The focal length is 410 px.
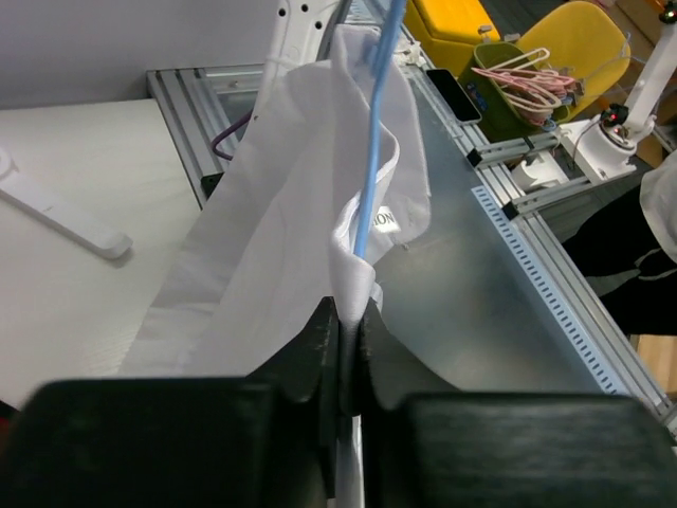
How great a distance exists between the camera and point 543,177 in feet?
2.77

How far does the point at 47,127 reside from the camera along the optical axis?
0.54 meters

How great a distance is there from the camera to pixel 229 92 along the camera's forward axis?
2.218ft

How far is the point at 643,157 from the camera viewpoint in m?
2.86

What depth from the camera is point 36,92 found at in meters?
0.58

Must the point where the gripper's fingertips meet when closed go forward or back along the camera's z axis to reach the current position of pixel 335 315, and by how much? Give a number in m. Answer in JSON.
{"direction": "back", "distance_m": 0.027}

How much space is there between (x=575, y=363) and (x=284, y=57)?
2.031 ft

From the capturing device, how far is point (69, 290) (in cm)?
45.5

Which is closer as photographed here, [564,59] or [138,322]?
[138,322]

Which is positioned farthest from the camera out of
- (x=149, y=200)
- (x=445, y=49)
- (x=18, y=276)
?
(x=445, y=49)

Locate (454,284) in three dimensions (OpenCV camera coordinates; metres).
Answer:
(0.173, 0.046, 0.647)

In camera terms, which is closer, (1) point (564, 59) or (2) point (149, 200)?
(2) point (149, 200)

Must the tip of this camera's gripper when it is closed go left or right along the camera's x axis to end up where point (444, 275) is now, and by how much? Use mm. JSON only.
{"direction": "right", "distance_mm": 157}

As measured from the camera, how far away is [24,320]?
0.43m

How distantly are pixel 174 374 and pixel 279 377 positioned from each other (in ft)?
1.39

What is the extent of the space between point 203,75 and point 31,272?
40.2 cm

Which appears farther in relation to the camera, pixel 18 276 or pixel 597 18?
pixel 597 18

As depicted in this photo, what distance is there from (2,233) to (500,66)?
151.0 centimetres

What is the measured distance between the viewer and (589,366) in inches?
26.01

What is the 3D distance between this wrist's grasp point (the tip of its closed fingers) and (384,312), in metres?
0.44

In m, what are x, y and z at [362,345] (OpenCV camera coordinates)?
(0.004, 0.022, 0.099)

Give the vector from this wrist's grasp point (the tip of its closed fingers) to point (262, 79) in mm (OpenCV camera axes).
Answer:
(-80, -190, 253)

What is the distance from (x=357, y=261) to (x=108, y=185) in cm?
51.8

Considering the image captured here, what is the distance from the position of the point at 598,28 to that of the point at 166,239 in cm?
163.8

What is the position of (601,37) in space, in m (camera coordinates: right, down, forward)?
(0.904, -0.762, 1.434)

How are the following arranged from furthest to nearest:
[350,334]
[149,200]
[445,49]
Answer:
[445,49], [149,200], [350,334]

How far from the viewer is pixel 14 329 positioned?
419 millimetres
